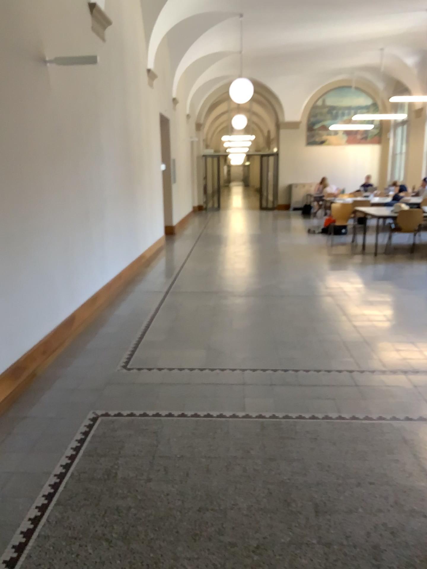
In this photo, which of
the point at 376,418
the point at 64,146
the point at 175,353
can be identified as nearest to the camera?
the point at 376,418

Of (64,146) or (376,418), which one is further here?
(64,146)

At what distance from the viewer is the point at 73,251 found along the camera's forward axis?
452 cm

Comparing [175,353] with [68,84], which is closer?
[175,353]

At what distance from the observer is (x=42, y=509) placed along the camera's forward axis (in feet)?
7.18

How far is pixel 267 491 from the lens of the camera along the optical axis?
2.29 m

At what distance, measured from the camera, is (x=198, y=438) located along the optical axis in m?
2.74

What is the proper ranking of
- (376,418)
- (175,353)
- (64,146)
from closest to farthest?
(376,418) < (175,353) < (64,146)

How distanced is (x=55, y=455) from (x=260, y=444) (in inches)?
44.0

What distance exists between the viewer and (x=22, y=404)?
125 inches

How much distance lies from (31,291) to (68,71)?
2.19 metres

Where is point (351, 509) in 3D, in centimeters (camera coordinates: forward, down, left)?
(216, 104, -63)

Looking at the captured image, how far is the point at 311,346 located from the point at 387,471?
175cm

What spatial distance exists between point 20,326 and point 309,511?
233 cm

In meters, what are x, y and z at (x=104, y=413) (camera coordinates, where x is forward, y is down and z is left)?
(3.03, 0.86, 0.68)

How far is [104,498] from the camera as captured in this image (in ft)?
7.40

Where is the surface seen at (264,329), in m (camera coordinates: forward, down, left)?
(4.59, 0.49, -0.50)

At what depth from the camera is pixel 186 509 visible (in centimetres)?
218

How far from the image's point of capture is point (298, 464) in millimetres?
2484

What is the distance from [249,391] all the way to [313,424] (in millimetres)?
583

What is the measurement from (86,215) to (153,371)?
203 cm

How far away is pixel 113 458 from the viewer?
101 inches
